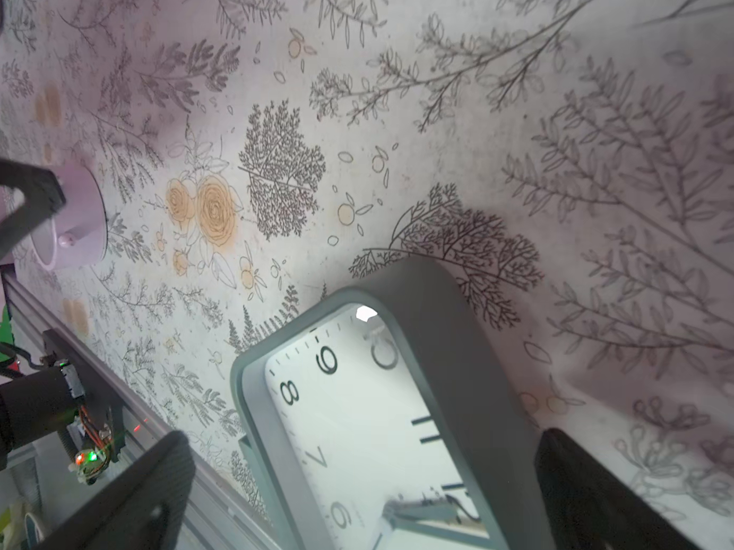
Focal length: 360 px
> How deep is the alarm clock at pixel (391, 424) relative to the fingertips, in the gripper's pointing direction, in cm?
3.8
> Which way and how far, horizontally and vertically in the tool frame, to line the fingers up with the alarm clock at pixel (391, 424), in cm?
right 1.0; down 3.6
